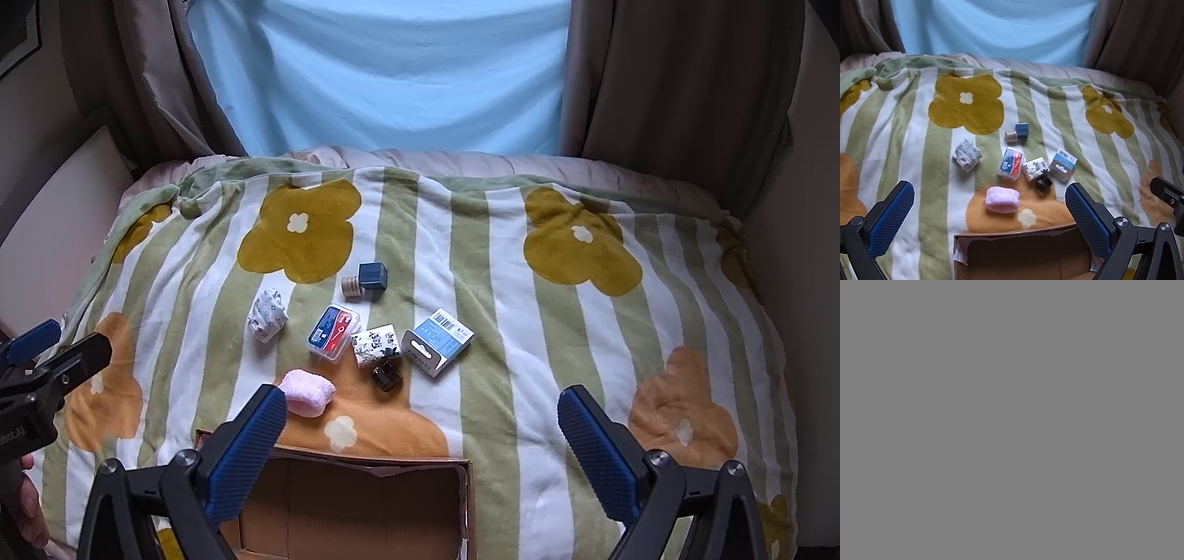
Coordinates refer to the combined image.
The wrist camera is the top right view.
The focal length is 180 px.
> In terms of distance to the camera, which is greater: the dark blue cube at pixel (1021, 129) or the black-and-white patterned pack at pixel (1036, 169)? Tell me briefly.
the dark blue cube
> Range to point (998, 253), in centimetres? Tell me briefly.
36.8cm, roughly.
> camera to the blanket at pixel (897, 134) distance pls
Answer in centimetres. Answer in a sentence.
That's 47.0cm.
> From this vantage point, how far off is the open cardboard box at pixel (1019, 272), in centimetres? Tell me briefly.
Roughly 34.6cm.
> Kindly provide the distance between the pink roll at pixel (1002, 199) and the open cardboard box at pixel (1019, 272). Answer in centimetres. Tell me briefly.
Somewhere around 19.4cm.
> How far off is point (935, 211) from whoever took this picture, in centimetres? Answer in a sentence.
The camera is 40.0cm from point (935, 211).
> Camera-to-pink roll at pixel (1002, 199) range, in centimetres? Answer in a sentence.
It's about 41.3cm away.
